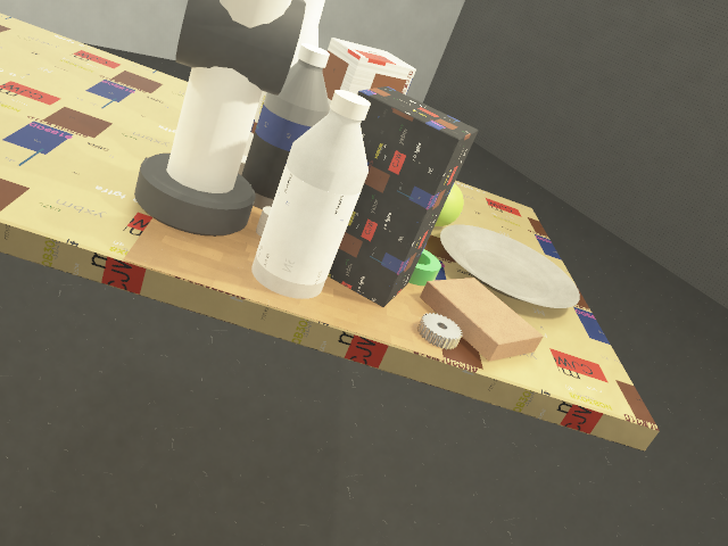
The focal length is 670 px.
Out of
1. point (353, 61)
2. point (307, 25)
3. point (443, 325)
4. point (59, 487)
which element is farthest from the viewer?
point (59, 487)

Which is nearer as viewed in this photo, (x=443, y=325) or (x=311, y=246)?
(x=311, y=246)

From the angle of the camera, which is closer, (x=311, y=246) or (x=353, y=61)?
(x=311, y=246)

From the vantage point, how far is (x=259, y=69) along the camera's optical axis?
1.837ft

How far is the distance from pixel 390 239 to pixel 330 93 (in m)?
0.32

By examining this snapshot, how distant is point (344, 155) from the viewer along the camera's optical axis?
20.83 inches

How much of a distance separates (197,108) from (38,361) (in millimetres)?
946

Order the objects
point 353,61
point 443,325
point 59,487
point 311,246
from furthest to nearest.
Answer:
1. point 59,487
2. point 353,61
3. point 443,325
4. point 311,246

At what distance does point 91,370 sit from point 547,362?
1018 mm

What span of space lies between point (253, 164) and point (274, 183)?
0.03 metres

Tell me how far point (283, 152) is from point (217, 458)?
782 mm

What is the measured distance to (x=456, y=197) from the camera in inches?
32.55

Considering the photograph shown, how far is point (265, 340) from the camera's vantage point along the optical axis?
65.13 inches

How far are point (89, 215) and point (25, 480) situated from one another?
0.71 m

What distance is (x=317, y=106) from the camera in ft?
2.20

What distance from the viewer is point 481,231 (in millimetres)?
858

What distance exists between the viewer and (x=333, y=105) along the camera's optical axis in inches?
20.74

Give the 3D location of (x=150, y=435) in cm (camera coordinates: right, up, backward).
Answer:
(-40.2, -30.5, -126.3)

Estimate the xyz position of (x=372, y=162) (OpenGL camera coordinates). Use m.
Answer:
(0.008, 0.097, -0.584)

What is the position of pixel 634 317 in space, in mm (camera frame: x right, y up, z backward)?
(1097, -182, -2701)

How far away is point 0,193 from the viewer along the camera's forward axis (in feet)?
1.82

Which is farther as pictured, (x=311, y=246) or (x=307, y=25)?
(x=307, y=25)

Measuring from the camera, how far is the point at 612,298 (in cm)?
280.3
